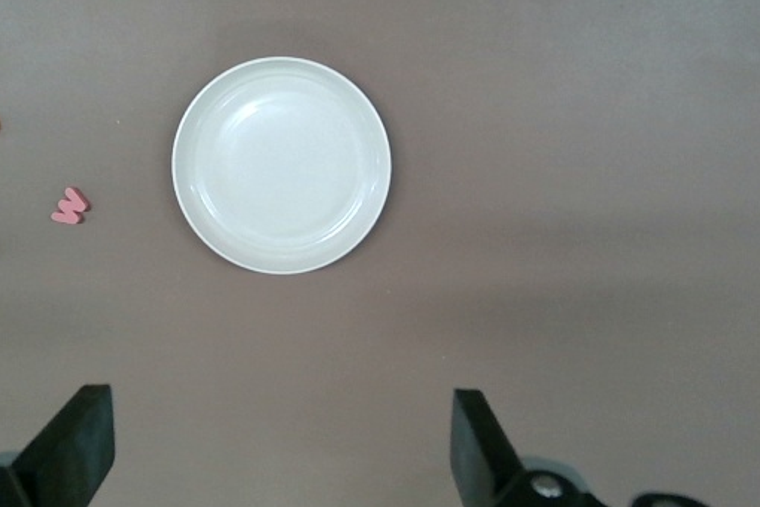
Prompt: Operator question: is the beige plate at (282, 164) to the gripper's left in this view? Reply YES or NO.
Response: YES

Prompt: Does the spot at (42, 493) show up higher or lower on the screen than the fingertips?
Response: Lower

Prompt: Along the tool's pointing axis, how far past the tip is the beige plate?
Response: 387 mm

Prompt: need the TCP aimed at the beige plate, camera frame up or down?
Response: Up

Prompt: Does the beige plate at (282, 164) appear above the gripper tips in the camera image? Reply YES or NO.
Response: YES

